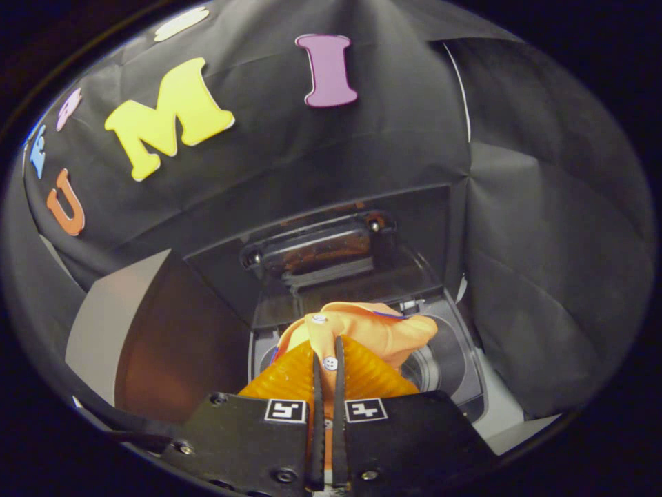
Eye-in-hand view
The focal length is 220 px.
Determine whether the lid @ x=325, y=255 is located at a distance greater than 20cm from the camera.

Yes.

Which is nearer to the camera, would you say: the point at x=187, y=110 or the washer @ x=456, y=359?

The washer @ x=456, y=359.

how much behind the point at x=330, y=101 is the point at x=474, y=240

14.2cm.

I want the one farther from the camera, the point at x=340, y=348 or the point at x=389, y=152.

The point at x=389, y=152.

For this image, determine the depth of the point at x=496, y=344.

58.7cm.

